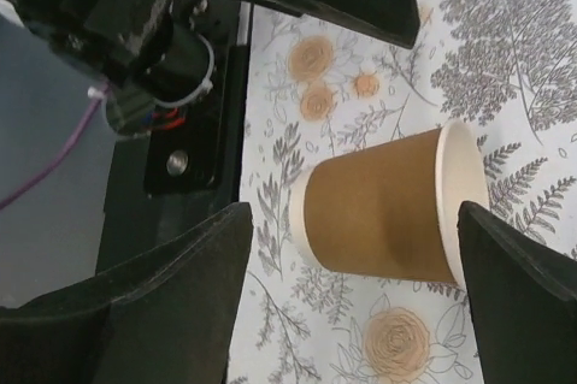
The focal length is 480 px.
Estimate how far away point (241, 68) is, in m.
0.39
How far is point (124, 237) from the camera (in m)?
0.37
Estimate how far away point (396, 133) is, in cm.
32.1
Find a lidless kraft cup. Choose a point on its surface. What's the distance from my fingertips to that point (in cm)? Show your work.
Where the fingertips would meet: at (353, 213), depth ≈ 14.9 cm
Lidless kraft cup: at (376, 220), depth ≈ 21.4 cm
Forward = object depth − fingertip depth = 21.4 − 14.9 = 6.5 cm
Right of the fingertips ≈ 1.0 cm
Down from the fingertips ≈ 1.2 cm
Total distance = √(forward² + right² + down²) = √(6.5² + 1.0² + 1.2²) = 6.7 cm
